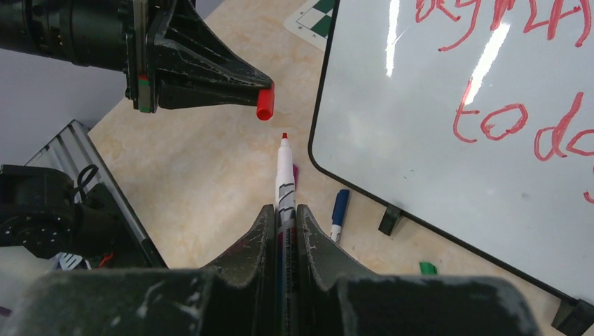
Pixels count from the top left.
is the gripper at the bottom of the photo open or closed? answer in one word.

closed

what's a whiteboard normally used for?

it's used for writing or drawing things that can be wiped off later.

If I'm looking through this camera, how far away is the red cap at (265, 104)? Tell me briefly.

Roughly 219 mm.

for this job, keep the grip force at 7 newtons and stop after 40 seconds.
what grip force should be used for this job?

the grip force should be 7 newtons.

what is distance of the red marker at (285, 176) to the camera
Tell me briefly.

154 mm, roughly.

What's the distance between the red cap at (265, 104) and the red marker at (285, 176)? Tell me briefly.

Best guess: 84 mm.

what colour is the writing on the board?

the writing on the board is red.

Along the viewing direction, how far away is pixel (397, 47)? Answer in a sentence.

It's 256 mm away.

